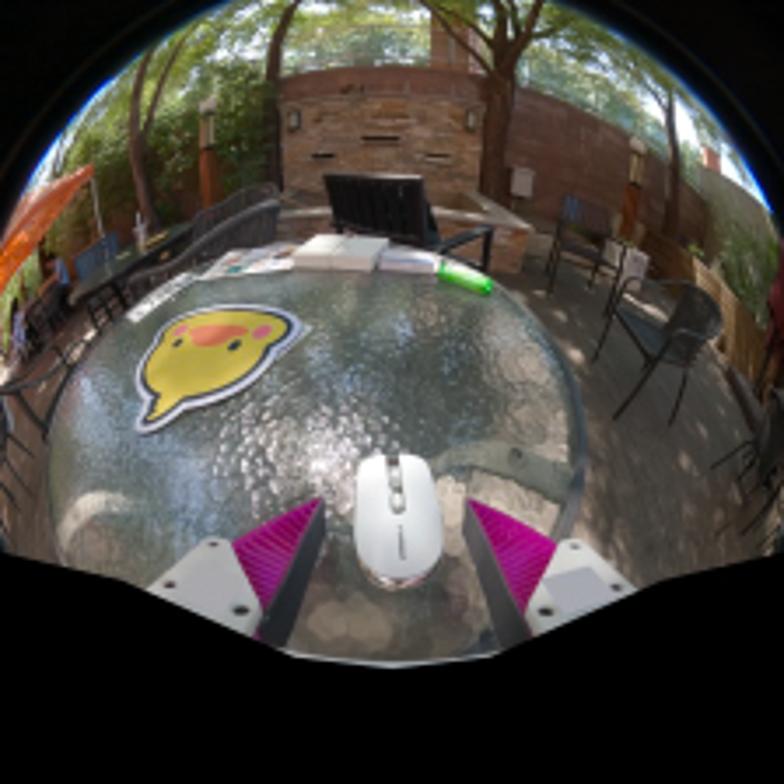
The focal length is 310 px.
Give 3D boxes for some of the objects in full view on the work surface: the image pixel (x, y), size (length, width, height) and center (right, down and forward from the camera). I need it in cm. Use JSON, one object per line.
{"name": "white computer mouse", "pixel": [397, 516], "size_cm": [9.4, 5.6, 2.5], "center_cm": [0.3, 8.6, 19.4]}

